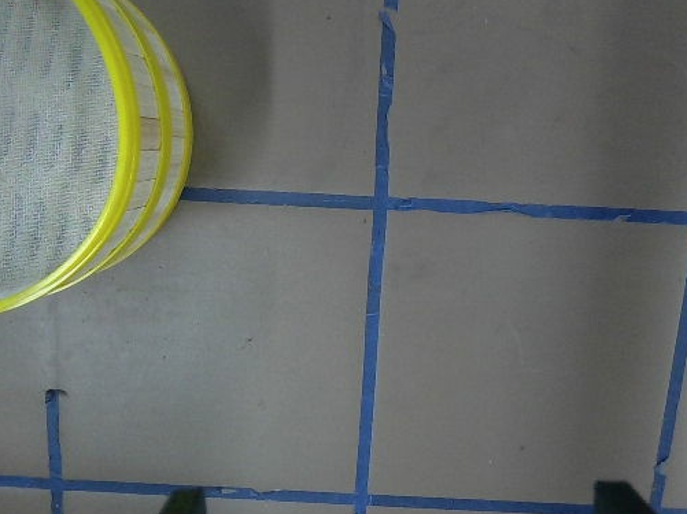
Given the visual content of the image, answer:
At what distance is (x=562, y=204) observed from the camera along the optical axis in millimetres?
464

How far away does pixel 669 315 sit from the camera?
0.477 m

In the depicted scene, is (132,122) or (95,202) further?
(95,202)

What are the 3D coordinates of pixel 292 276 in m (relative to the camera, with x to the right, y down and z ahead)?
(-0.038, 0.014, 0.476)

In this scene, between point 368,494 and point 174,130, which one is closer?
point 174,130

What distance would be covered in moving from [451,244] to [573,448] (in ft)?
0.627

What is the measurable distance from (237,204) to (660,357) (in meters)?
0.339

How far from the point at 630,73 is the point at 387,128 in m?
0.174

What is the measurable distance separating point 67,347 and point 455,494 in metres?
0.324

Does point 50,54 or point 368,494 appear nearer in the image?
point 50,54

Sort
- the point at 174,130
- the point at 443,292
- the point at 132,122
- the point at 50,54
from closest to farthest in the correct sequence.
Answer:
the point at 132,122
the point at 50,54
the point at 174,130
the point at 443,292

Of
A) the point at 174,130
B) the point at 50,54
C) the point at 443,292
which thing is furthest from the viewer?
the point at 443,292

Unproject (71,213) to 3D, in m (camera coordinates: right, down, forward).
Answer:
(-0.162, -0.026, 0.382)

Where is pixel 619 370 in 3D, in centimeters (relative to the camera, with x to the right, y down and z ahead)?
(21.1, 8.7, 48.5)

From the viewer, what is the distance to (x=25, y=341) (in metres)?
0.489

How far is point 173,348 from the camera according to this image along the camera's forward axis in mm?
488

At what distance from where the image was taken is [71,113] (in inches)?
14.62

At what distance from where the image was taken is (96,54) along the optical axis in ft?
1.187

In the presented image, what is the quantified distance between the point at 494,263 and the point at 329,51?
193mm

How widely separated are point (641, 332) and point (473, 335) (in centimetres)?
12.6

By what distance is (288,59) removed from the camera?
45.0cm

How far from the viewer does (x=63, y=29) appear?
36.0 centimetres

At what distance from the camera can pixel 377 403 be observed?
493 millimetres
